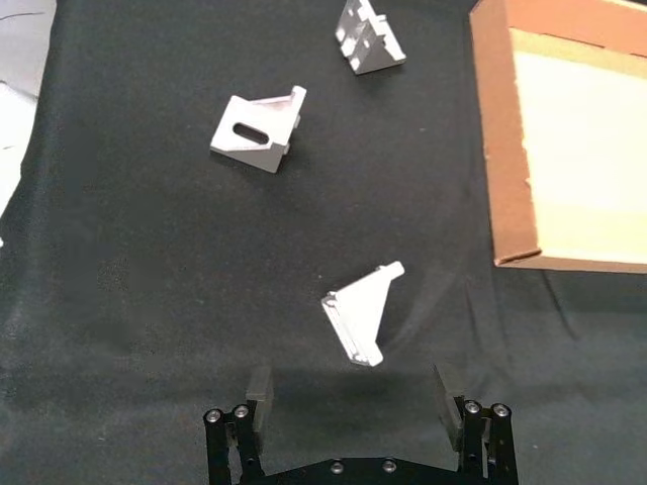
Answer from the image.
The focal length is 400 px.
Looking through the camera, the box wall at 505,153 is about 0.259 meters away.
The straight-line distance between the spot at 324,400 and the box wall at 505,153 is 0.192 meters.
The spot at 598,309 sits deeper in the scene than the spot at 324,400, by 0.066 meters.
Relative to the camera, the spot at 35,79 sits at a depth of 0.226 meters.
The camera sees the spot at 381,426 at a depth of 0.222 meters.
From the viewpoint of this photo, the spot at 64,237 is 0.200 meters away.
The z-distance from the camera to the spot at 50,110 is 0.212 meters.
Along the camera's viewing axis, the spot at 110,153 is 0.214 meters out.
